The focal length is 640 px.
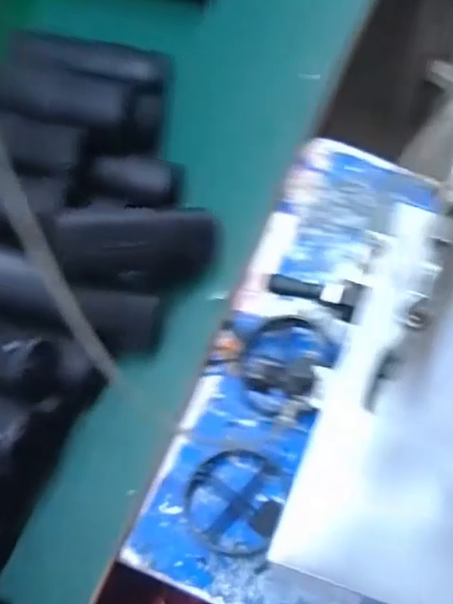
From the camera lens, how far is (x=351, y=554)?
0.41 m

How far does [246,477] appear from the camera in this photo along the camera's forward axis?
1.914ft

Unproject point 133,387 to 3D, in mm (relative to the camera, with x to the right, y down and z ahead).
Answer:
(-88, 87, 620)

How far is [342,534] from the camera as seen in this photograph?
421 mm

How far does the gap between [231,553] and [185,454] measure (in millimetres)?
106

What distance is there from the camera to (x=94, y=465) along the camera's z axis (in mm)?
594

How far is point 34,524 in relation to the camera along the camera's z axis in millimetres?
568

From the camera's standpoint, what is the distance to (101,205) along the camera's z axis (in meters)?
0.62

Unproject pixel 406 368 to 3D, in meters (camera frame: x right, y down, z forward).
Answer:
(0.132, 0.051, 0.460)

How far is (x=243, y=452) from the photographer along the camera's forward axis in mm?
598

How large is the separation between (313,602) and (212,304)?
30.6 cm

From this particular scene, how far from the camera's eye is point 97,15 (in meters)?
0.91

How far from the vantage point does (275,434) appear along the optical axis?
609 millimetres

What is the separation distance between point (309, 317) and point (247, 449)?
0.16 m

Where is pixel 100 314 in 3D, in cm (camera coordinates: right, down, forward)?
(-11.5, 1.8, 61.2)
